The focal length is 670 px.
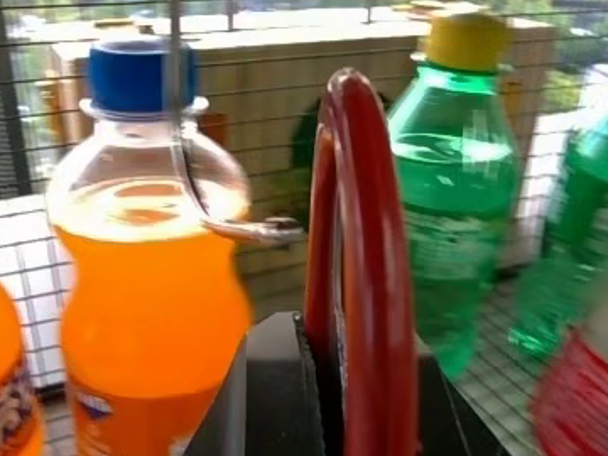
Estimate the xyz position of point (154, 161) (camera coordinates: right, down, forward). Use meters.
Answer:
(-0.041, -0.018, 0.185)

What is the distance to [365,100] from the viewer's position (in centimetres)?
6.2

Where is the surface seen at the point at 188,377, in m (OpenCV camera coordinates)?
(-0.033, 0.043, 0.189)

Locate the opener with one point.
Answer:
(363,304)

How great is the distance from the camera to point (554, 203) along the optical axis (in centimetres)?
31.0

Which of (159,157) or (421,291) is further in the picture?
(421,291)

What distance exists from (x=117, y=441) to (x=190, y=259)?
0.213 ft

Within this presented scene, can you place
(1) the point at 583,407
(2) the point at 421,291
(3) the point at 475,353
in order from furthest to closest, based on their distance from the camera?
(3) the point at 475,353 → (2) the point at 421,291 → (1) the point at 583,407

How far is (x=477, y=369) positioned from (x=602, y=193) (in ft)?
0.322

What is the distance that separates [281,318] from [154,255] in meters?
0.103

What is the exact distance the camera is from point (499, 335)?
0.348 meters

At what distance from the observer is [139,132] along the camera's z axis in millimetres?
182

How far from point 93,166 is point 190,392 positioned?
70mm

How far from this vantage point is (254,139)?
350 millimetres

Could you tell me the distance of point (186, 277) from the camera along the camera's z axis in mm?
182

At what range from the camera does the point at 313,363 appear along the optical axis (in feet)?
0.243

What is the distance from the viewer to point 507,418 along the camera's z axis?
0.293m

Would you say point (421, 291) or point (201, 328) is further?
point (421, 291)
